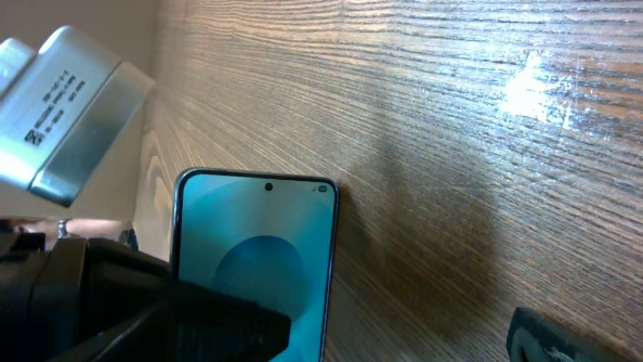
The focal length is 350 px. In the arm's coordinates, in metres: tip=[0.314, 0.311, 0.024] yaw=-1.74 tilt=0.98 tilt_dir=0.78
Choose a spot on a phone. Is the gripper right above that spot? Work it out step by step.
Phone: pixel (253, 218)
Where the gripper would land: (435, 301)
Error right in the image ~ -0.057 m
Error up in the image ~ 0.028 m
Image right, in the arm's axes = (cos(yaw), sin(yaw)) = (cos(-1.74), sin(-1.74)) = (-0.168, -0.986)
Image up, in the arm's axes = (-sin(yaw), cos(yaw)) = (0.986, -0.168)
Move = error right * image right + error up * image up = -0.057 * (-0.168, -0.986) + 0.028 * (0.986, -0.168) = (0.037, 0.051) m
New position = tip + move = (0.314, 0.311) + (0.037, 0.051) = (0.351, 0.362) m
Distance to move = sqrt(0.037**2 + 0.051**2) = 0.063 m
Lined up (within 0.02 m)? 0.063 >= 0.02, so no
